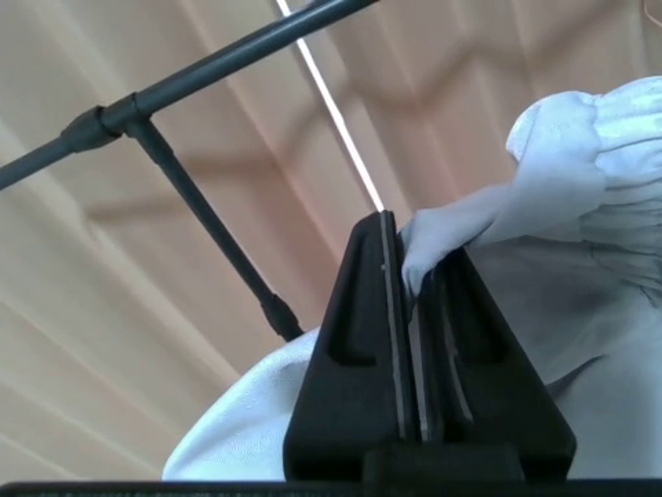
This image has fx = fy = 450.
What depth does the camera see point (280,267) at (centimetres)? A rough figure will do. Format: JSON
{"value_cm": 78}
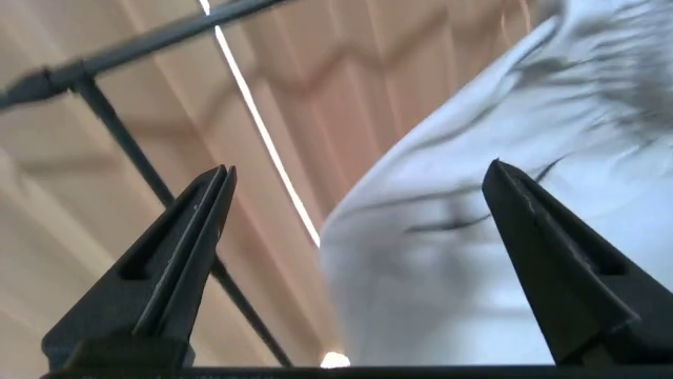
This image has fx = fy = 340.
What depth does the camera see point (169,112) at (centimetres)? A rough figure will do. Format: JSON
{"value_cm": 63}
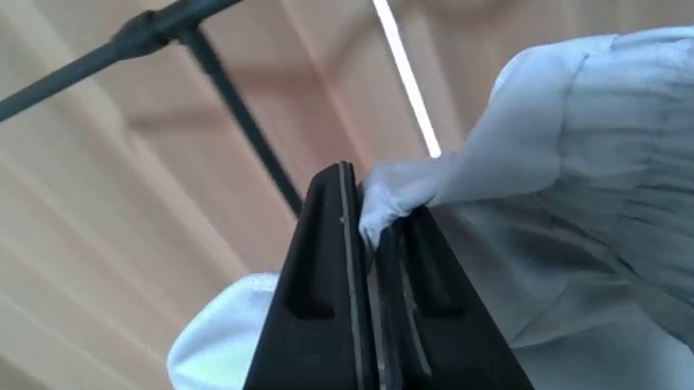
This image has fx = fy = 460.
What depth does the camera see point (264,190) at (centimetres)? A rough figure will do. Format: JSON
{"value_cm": 79}
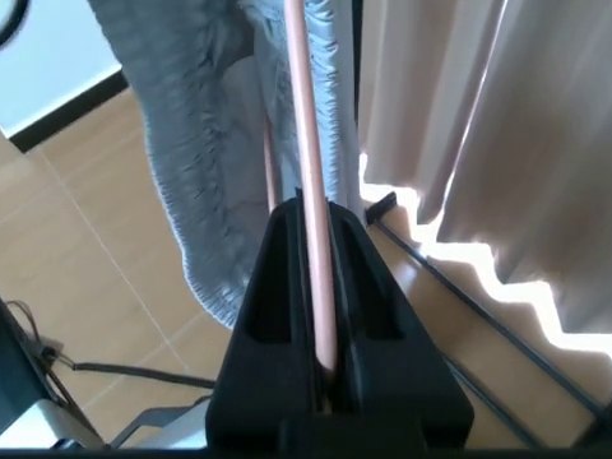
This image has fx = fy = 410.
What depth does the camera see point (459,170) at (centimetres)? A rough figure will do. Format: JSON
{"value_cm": 98}
